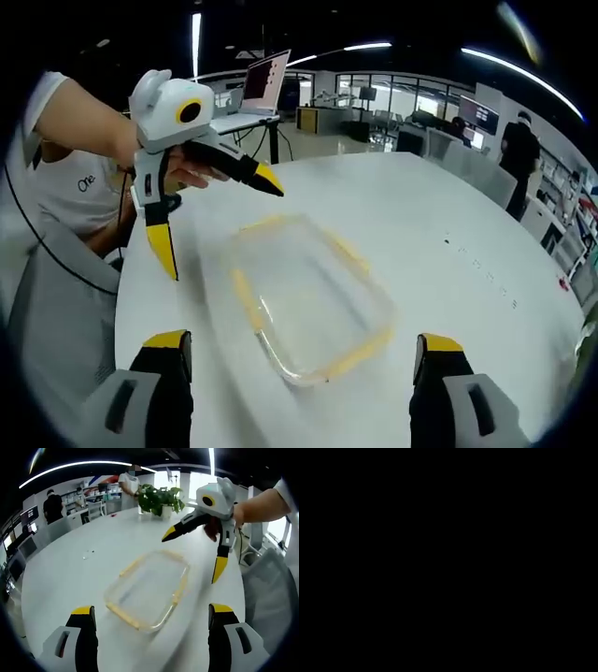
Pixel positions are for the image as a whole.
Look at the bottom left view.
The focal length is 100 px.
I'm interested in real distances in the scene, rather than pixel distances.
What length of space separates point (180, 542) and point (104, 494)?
451.2 cm

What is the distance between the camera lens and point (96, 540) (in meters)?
0.454

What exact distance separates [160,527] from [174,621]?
1.746 ft

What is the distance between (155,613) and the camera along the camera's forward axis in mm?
190

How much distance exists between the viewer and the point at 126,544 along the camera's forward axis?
41.6cm

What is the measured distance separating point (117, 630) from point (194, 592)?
201mm

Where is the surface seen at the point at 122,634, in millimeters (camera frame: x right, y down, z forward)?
(-58, 146, 148)

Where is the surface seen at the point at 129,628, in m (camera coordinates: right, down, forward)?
(-0.044, 0.137, 0.160)

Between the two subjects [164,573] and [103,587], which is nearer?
[103,587]

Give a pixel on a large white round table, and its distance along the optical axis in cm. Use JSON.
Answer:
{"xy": [70, 574], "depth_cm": 26.1}

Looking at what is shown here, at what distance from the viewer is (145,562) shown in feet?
1.046

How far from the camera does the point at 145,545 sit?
16.23 inches

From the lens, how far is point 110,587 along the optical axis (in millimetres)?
237

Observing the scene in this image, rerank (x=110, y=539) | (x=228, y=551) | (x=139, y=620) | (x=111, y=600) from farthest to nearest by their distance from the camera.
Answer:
1. (x=110, y=539)
2. (x=111, y=600)
3. (x=139, y=620)
4. (x=228, y=551)

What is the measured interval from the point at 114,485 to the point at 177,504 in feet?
17.012

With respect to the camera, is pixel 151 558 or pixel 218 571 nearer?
pixel 218 571

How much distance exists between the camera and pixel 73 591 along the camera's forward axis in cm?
21.3

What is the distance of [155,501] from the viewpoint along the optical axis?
60.8 cm

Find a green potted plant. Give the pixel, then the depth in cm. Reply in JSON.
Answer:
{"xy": [160, 499], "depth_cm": 58.8}
